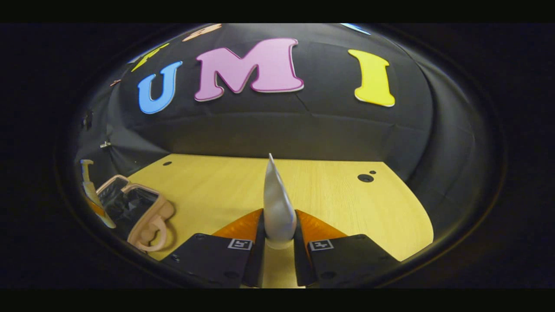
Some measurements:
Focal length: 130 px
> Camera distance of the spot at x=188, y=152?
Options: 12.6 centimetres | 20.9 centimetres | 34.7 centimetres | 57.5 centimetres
57.5 centimetres
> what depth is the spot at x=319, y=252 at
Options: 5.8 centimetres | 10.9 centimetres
5.8 centimetres
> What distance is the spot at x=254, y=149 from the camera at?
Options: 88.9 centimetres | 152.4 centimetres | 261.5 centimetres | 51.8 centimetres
51.8 centimetres
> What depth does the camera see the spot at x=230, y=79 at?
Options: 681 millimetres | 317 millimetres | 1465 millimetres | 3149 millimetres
317 millimetres
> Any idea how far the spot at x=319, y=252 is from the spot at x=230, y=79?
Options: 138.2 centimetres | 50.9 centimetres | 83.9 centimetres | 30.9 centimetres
50.9 centimetres
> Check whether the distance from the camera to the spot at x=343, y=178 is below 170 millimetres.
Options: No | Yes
No
